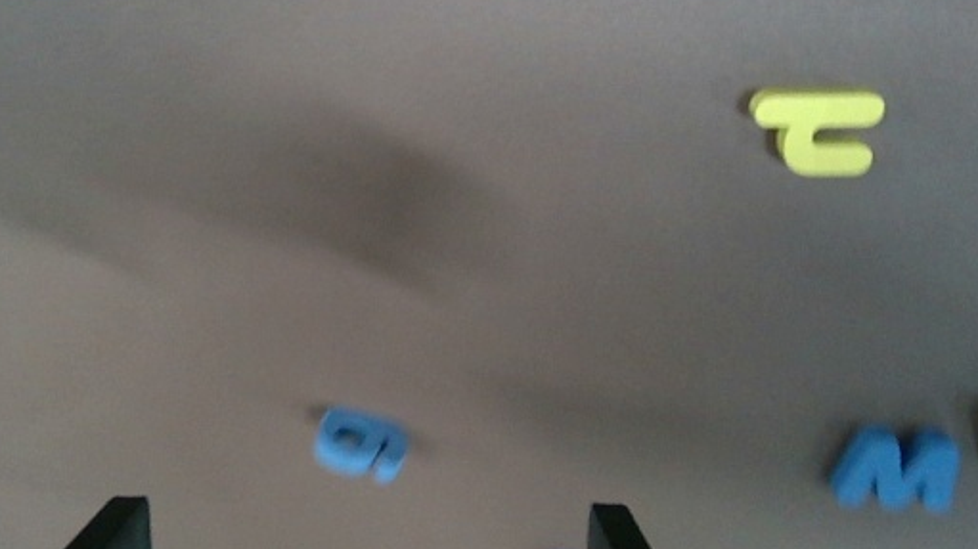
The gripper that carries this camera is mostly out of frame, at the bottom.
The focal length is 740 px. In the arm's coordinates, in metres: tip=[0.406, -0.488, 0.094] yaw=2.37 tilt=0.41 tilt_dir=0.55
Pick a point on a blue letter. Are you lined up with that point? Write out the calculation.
Blue letter: at (867, 465)
Spot straight below the gripper: (417, 300)
Error right in the image ~ 0.160 m
Error up in the image ~ -0.057 m
Image right, in the arm's axes = (cos(yaw), sin(yaw)) = (cos(2.37), sin(2.37)) = (-0.717, 0.697)
Image up, in the arm's axes = (-sin(yaw), cos(yaw)) = (-0.697, -0.717)
Move = error right * image right + error up * image up = 0.160 * (-0.717, 0.697) + (-0.057) * (-0.697, -0.717) = (-0.075, 0.152) m
Target = tip + move = (0.406, -0.488) + (-0.075, 0.152) = (0.331, -0.336) m
Distance to move = sqrt((-0.075)**2 + 0.152**2) = 0.169 m
Lined up (within 0.02 m)? 0.169 >= 0.02, so no
